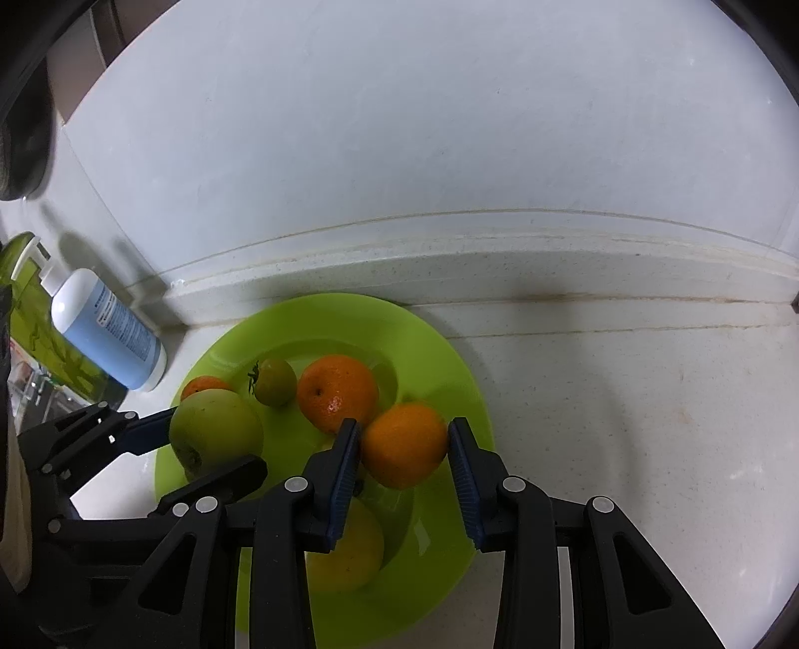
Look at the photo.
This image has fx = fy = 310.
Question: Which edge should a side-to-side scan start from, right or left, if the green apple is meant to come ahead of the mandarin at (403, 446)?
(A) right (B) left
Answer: B

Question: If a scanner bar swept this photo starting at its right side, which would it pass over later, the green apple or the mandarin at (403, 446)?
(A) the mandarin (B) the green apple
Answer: B

